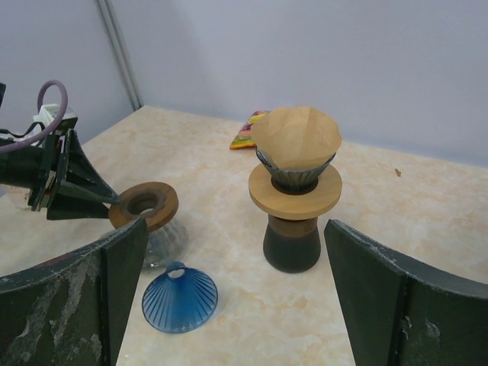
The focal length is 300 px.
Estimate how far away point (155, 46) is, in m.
0.818
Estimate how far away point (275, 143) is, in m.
0.353
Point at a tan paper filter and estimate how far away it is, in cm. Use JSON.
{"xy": [297, 137], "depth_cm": 37.7}
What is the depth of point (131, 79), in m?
0.926
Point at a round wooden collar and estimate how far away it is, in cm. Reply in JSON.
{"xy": [151, 201], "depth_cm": 45.0}
